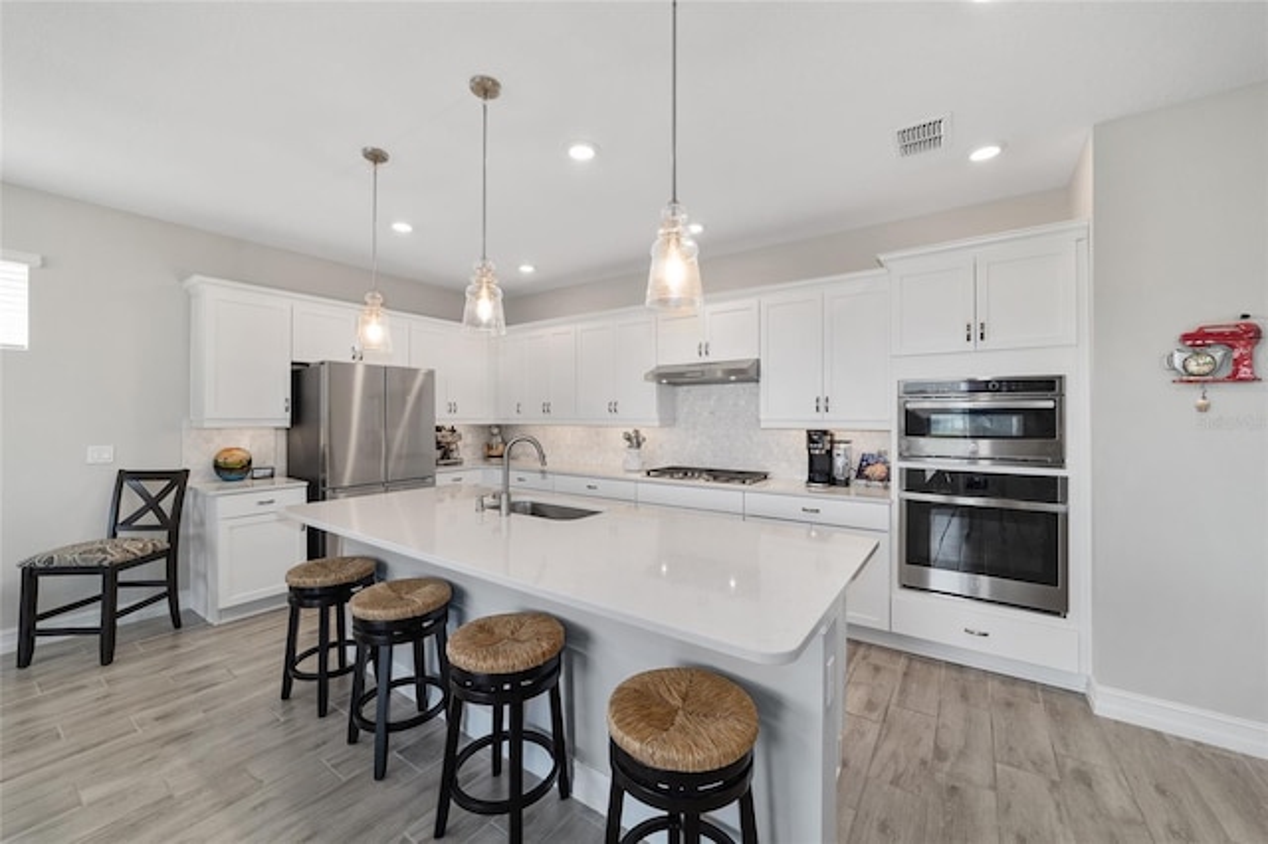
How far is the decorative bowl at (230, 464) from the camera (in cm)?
377.9
